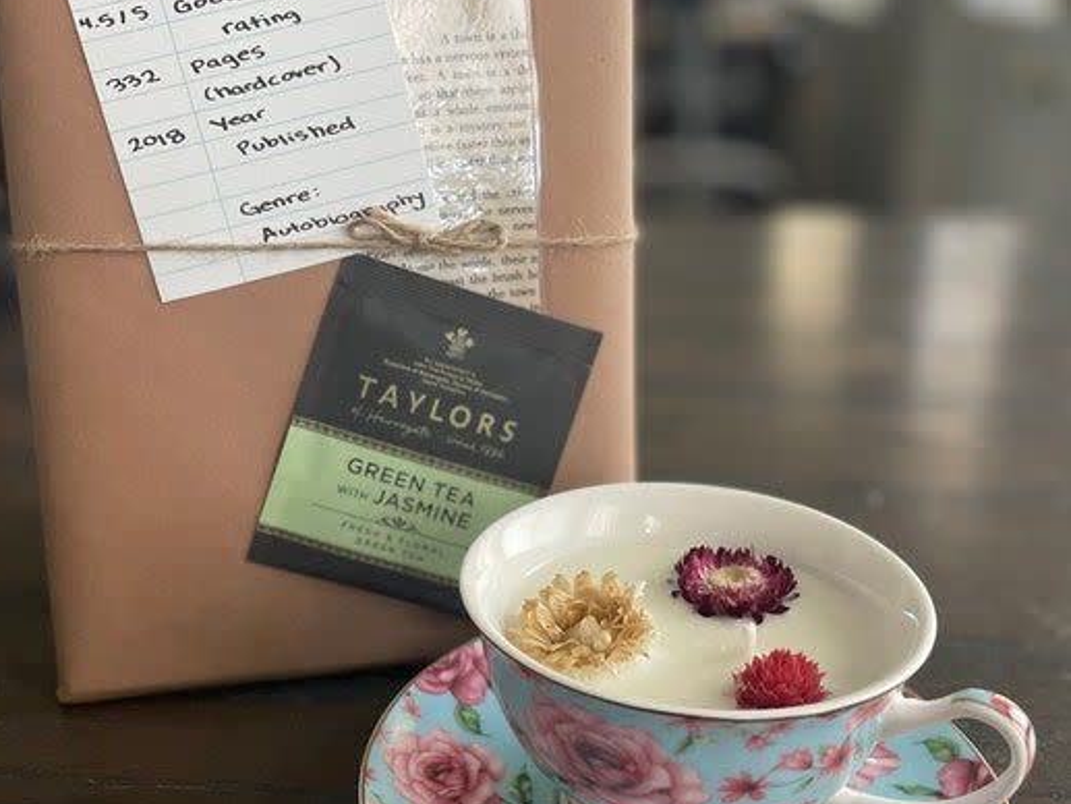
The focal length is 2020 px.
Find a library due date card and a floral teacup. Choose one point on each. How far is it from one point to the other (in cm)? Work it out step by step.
Library due date card: at (233, 34), depth ~ 48.6 cm
Floral teacup: at (717, 753), depth ~ 41.9 cm
Offset across the image ~ 19.5 cm
Depth offset = 48.6 - 41.9 = 6.7 cm
Straight-line distance = sqrt(offset across the image**2 + depth offset**2) = sqrt(19.5**2 + 6.7**2) = 20.6 cm
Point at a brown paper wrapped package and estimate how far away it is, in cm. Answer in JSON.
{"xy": [241, 353], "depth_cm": 50.4}
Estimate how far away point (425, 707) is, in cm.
49.8
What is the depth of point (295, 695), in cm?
52.5
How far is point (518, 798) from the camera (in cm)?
47.5
